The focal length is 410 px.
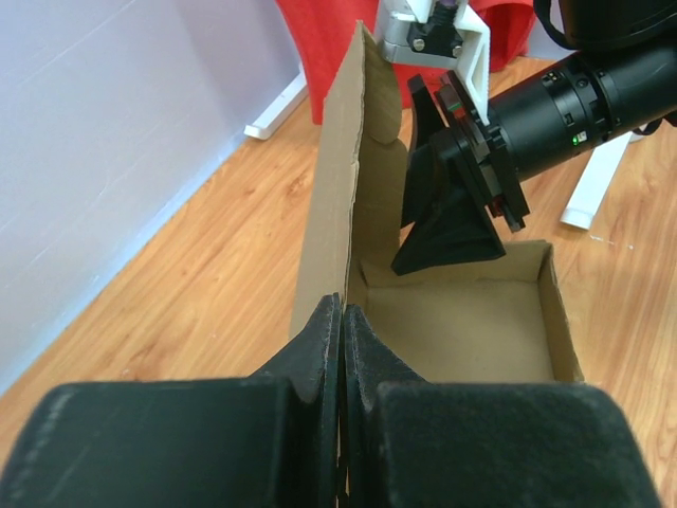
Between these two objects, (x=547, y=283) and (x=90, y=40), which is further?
(x=90, y=40)

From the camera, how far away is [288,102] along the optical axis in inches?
26.65

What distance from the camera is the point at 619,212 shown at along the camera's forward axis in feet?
1.47

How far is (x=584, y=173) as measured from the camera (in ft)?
1.52

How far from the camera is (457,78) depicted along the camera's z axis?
21.9 centimetres

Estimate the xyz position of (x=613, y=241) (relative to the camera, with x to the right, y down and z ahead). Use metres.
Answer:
(0.282, -0.017, 0.430)

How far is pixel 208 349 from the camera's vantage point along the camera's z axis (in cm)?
47.4

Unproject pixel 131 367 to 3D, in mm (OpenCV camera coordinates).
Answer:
(-253, 130, 485)

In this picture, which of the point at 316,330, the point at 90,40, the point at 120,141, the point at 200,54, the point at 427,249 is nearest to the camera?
the point at 316,330

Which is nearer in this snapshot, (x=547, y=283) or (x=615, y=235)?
(x=547, y=283)

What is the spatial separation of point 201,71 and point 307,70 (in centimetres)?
18.2

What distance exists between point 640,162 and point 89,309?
71.8 centimetres

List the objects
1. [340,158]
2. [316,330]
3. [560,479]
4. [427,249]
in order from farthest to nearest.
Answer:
[427,249] > [340,158] > [316,330] > [560,479]

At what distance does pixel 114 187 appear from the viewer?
0.55 meters

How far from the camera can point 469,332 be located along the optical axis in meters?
0.41

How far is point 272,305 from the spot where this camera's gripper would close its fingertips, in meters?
0.35

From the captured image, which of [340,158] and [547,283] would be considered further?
[547,283]

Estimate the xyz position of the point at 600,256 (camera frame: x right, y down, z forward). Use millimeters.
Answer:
(265, -1, 425)

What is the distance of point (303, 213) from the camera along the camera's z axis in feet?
1.82

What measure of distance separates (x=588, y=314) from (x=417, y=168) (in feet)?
0.78

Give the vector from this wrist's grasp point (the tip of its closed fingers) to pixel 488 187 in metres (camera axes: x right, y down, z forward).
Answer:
(0.085, -0.059, 0.092)

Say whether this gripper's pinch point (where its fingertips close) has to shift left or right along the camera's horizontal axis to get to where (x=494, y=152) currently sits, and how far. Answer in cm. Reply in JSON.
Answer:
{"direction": "right", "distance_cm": 8.2}

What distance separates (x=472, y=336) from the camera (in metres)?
0.41

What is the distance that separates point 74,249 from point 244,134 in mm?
306

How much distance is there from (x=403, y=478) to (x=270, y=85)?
75.5 centimetres

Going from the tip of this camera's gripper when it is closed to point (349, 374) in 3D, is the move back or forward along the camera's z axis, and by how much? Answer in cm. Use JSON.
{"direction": "back", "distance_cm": 6.6}

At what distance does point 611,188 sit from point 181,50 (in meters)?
0.57
